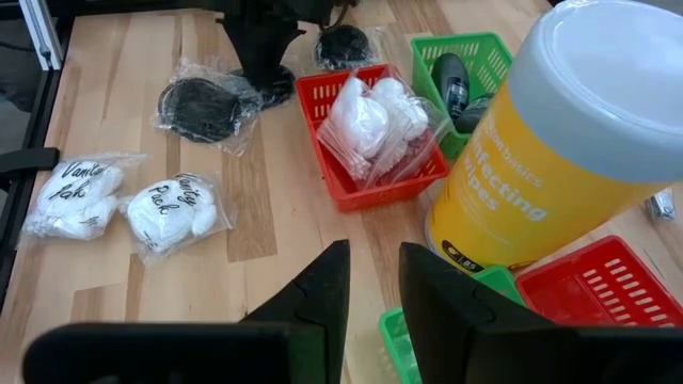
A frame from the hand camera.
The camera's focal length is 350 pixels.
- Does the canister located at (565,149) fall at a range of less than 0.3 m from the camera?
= Yes.
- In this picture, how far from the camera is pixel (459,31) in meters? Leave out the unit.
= 0.514
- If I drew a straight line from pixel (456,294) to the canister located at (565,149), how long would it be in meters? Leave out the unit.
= 0.135
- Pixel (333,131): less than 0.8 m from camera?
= Yes.
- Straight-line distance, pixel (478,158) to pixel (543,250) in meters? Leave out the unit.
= 0.087
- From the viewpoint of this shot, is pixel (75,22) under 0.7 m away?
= Yes.
